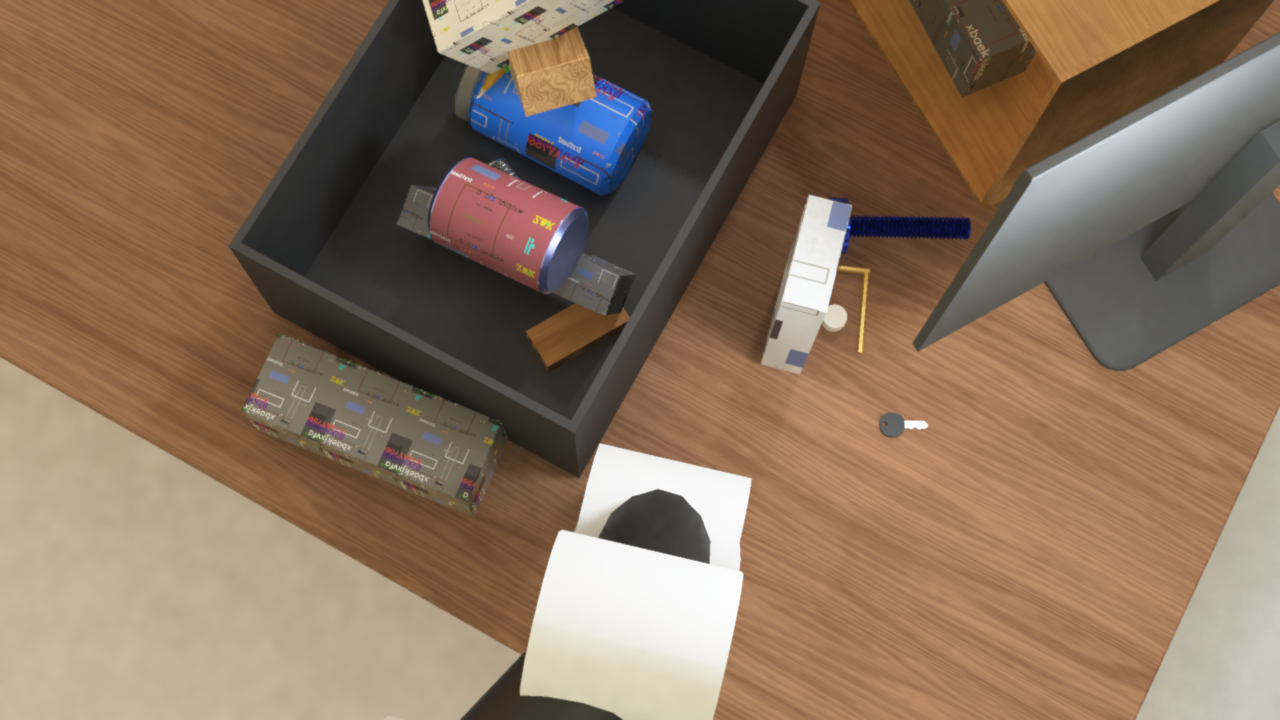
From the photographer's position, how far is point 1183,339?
1384 mm

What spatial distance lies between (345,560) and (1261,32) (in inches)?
46.88

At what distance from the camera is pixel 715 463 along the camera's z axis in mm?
1352

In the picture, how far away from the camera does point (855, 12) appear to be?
1.47m

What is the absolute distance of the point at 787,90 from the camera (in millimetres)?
1364

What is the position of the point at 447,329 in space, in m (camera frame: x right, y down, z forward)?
(-0.165, -0.026, 1.377)

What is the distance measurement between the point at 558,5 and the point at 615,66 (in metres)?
0.21

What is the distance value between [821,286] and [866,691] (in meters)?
0.34

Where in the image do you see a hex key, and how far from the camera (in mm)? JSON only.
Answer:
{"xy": [863, 301], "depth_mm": 1388}

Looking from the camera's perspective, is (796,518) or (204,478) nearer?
(796,518)

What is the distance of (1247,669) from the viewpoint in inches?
77.15

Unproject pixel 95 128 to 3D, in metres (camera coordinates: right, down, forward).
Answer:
(-0.482, -0.205, 1.424)

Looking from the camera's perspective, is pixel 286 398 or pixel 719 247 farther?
pixel 719 247

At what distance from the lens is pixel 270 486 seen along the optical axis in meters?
1.34

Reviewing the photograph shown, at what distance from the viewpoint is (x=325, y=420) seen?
128.4 cm

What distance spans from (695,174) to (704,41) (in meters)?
0.12

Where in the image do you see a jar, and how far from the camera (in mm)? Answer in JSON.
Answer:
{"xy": [564, 133], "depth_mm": 1340}

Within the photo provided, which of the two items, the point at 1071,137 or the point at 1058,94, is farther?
the point at 1071,137

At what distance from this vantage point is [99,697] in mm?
1929
